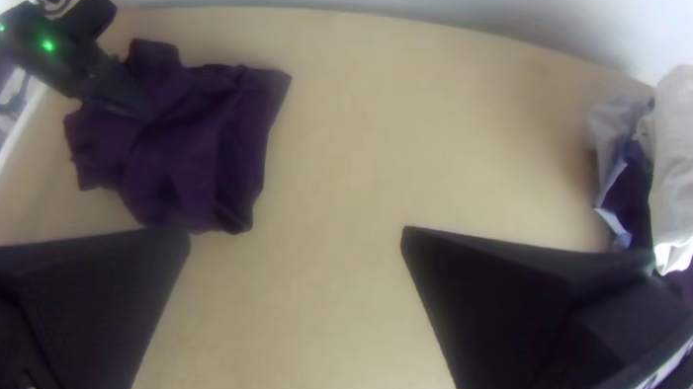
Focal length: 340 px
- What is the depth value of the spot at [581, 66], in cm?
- Around 35.6 centimeters
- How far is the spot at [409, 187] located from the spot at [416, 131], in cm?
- Around 6.4 centimeters
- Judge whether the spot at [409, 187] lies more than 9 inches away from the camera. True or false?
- True
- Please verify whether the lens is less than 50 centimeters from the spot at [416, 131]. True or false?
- True
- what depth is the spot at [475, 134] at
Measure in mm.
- Around 345 millimeters
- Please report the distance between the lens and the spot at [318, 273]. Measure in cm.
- Around 31.7 centimeters
